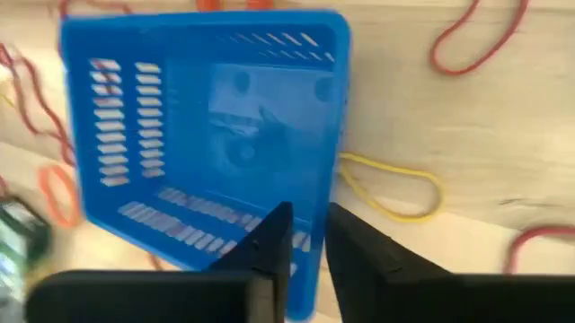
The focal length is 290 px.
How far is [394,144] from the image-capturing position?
146 millimetres

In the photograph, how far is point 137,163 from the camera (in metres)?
0.192

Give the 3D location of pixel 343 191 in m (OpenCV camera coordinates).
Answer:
(0.033, 0.016, 0.164)

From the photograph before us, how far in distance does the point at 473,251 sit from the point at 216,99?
163mm

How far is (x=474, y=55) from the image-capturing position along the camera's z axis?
0.405 feet

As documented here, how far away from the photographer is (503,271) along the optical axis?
14.0 cm

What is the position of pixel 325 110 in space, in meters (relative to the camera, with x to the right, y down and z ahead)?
(0.021, -0.027, 0.151)

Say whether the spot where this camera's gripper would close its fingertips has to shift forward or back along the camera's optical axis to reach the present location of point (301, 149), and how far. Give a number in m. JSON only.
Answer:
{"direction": "forward", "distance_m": 0.053}

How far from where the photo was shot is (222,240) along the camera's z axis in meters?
0.158

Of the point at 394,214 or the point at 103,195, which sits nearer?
the point at 394,214

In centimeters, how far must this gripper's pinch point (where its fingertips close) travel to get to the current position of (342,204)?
6.1

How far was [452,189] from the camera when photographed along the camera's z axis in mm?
141

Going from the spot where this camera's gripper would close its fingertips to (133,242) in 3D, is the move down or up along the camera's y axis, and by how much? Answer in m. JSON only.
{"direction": "down", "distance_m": 0.025}

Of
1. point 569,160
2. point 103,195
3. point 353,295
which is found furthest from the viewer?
point 103,195

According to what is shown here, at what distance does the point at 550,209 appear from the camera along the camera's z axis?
0.126 metres

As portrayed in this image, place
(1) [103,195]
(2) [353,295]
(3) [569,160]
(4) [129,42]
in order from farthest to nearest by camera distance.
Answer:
(1) [103,195] > (4) [129,42] > (3) [569,160] > (2) [353,295]

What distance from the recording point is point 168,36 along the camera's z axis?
0.131 metres

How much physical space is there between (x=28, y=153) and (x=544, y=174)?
409mm

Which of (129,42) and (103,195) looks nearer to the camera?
(129,42)

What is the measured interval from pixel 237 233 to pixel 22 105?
0.267 m

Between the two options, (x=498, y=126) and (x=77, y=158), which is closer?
(x=498, y=126)

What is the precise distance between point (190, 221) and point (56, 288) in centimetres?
14.4

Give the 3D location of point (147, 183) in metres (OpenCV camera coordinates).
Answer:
(-0.094, 0.014, 0.199)

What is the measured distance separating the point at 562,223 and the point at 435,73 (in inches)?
3.39

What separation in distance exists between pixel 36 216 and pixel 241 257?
1.171ft

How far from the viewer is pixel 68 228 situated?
0.969 ft

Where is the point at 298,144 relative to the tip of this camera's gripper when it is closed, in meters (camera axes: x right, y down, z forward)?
(-0.003, -0.029, 0.053)
